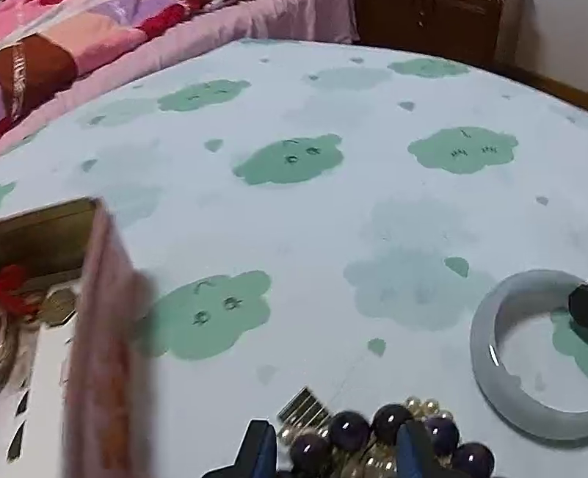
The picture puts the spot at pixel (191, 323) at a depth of 19.1 cm.
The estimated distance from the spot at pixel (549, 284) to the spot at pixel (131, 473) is 18.7 cm.
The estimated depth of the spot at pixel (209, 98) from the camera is 33.6 cm.
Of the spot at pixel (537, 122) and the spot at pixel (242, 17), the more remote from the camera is the spot at pixel (242, 17).
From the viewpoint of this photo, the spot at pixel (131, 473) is 14.1 cm away.
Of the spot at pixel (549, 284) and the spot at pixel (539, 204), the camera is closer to the spot at pixel (549, 284).
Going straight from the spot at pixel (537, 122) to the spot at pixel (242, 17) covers 102.9 cm.
